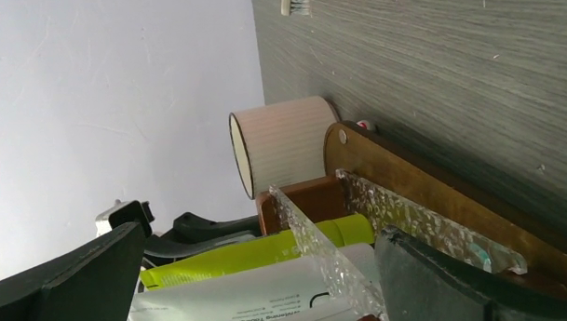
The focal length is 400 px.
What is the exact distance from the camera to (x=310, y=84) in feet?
1.448

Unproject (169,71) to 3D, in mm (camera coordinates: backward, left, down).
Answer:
(-696, 197, -154)

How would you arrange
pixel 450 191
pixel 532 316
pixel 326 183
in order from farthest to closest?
pixel 326 183
pixel 450 191
pixel 532 316

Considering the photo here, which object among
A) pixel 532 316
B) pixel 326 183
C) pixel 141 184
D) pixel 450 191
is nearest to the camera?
pixel 532 316

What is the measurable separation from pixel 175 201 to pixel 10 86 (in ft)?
1.153

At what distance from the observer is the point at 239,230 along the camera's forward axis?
34.4 centimetres

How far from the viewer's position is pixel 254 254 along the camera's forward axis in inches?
9.87

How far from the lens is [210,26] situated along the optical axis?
686 mm

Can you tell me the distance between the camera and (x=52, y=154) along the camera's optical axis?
693 millimetres

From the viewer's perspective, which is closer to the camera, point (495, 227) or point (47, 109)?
point (495, 227)

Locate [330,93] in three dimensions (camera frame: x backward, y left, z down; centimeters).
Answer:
(-39.6, -4.4, -6.4)

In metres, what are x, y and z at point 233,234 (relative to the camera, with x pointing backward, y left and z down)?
(-0.326, 0.041, 0.060)

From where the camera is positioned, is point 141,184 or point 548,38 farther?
point 141,184

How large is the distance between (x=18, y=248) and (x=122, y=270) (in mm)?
793

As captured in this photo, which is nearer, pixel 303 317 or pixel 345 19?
pixel 303 317

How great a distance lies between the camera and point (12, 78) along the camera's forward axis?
621mm

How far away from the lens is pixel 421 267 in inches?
4.14

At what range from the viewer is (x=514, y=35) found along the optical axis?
0.581 ft

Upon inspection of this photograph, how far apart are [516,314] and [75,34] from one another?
70.2 cm

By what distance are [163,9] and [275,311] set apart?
58.2cm

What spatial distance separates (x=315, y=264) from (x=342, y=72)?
19.7 cm

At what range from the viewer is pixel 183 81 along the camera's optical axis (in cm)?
71.2

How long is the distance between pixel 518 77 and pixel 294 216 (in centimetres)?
12.8
